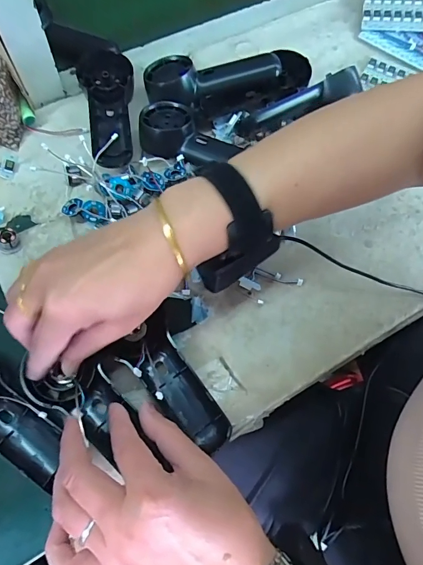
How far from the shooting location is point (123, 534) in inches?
9.04

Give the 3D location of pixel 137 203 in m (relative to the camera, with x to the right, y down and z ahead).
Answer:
(-0.072, -0.078, 0.378)

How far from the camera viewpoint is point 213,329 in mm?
366

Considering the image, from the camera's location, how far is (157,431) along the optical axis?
0.949ft

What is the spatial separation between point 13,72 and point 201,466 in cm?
40.5

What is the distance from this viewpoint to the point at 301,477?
42.5 cm

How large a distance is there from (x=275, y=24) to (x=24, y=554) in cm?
63.4

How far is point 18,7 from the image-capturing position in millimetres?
348

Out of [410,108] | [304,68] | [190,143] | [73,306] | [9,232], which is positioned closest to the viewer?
[73,306]

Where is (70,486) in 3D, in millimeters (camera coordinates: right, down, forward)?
(-90, 130, 247)

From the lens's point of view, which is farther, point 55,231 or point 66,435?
point 55,231

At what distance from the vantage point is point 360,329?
1.242 ft

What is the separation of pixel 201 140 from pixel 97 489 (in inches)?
13.04

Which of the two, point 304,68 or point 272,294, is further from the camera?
point 304,68

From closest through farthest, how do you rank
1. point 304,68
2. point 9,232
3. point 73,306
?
1. point 73,306
2. point 9,232
3. point 304,68

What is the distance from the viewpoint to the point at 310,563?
0.946 feet

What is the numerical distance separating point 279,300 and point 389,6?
1.449 feet

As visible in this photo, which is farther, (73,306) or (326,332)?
(326,332)

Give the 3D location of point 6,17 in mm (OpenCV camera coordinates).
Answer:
(-187, -241, 350)

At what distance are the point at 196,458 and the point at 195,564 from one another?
6.1 centimetres

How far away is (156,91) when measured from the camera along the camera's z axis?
421 millimetres

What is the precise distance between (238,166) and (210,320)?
0.154 metres

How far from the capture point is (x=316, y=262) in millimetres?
388
